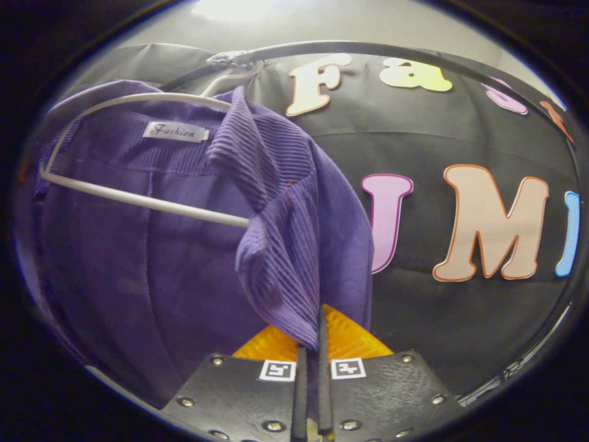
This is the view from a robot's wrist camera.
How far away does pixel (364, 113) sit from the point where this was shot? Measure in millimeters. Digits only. 445
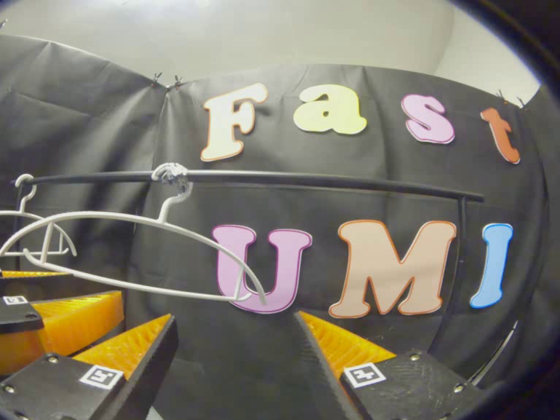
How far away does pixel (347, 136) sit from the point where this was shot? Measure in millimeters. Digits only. 674
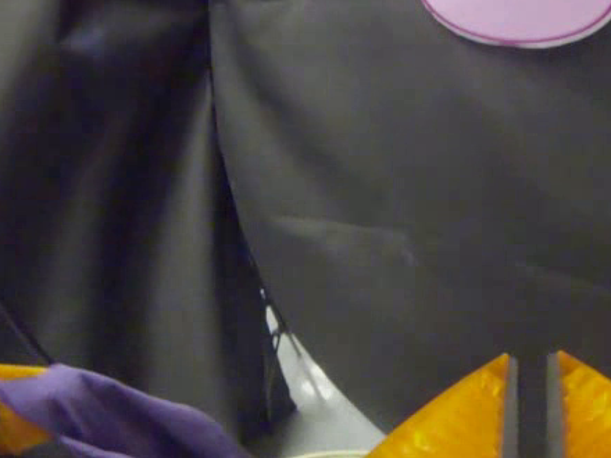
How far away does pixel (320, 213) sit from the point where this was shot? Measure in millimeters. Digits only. 682
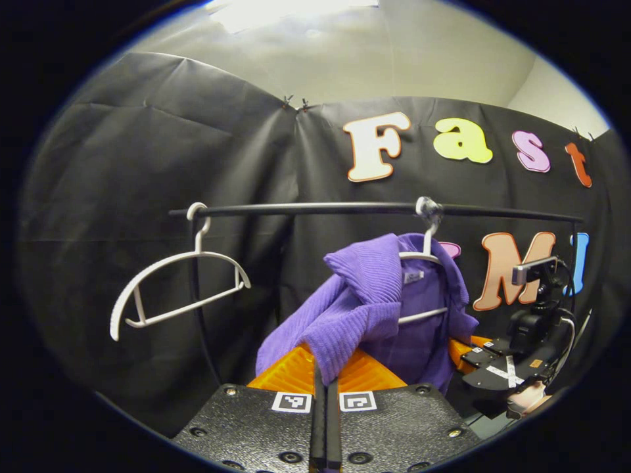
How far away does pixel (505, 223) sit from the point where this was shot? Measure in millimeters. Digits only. 468
